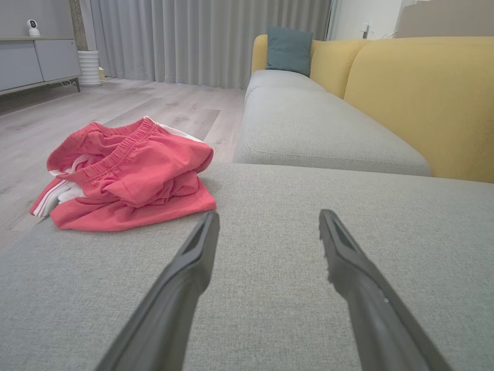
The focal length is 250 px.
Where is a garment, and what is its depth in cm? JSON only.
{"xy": [126, 175], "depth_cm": 30.2}
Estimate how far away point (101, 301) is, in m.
0.212
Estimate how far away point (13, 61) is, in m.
1.743
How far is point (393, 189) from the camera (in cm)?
42.0
